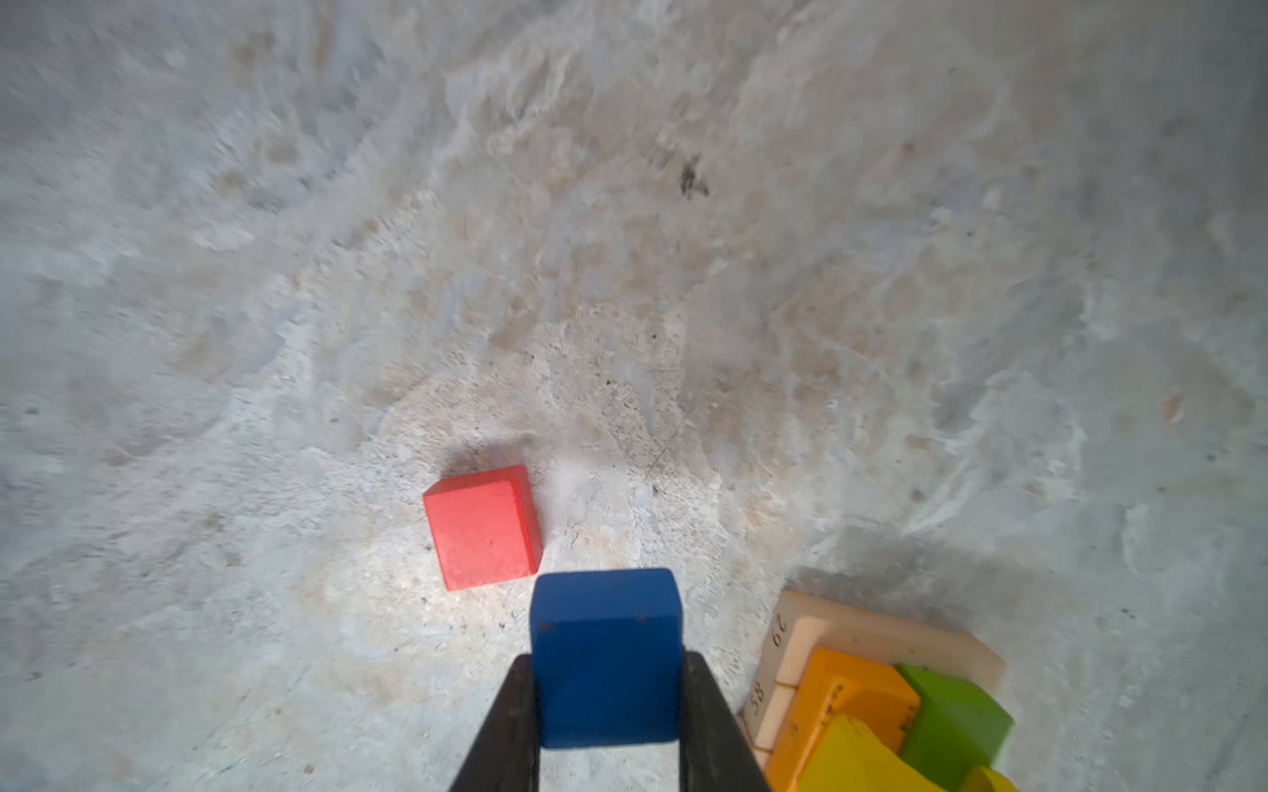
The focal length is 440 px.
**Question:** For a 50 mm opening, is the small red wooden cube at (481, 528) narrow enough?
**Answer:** yep

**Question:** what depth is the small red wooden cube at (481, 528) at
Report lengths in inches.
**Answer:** ~5.4 in

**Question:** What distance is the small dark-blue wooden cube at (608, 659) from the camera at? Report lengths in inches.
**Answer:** ~3.4 in

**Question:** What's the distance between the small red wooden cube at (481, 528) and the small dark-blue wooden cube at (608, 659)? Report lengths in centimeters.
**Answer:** ~6.5 cm

